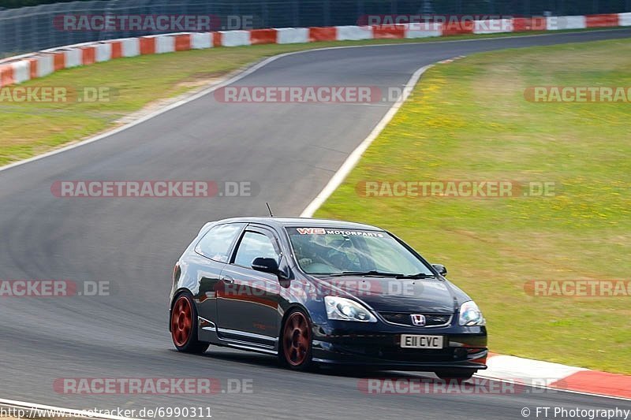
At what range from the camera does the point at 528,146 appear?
49.3 m

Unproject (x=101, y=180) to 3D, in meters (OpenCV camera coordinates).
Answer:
(-3.87, -0.54, 40.28)

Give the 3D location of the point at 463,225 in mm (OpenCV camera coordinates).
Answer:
(2372, 253, 35750)

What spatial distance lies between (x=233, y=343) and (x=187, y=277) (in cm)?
183

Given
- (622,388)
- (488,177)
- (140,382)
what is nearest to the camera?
(140,382)

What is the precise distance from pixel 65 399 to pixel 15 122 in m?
38.3

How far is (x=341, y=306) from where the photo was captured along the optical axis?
18.7 m

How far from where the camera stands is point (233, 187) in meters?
39.7

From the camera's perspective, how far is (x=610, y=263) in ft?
105

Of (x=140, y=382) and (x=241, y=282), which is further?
(x=241, y=282)

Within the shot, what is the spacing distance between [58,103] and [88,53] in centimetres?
1508

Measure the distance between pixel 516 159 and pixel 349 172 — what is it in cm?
547

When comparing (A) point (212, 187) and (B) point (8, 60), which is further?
(B) point (8, 60)

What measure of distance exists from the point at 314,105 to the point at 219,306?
1478 inches

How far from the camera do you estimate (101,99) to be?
61.3 meters

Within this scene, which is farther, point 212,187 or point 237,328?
point 212,187

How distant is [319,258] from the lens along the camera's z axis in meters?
20.4

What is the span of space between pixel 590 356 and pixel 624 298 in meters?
5.42

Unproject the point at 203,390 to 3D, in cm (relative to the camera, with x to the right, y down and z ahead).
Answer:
(-84, 136, 1675)

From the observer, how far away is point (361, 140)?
49.2 meters

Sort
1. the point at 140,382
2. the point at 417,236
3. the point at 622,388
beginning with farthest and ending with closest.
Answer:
the point at 417,236 → the point at 622,388 → the point at 140,382

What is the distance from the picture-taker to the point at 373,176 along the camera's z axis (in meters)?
42.0

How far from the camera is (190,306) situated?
22.3 metres
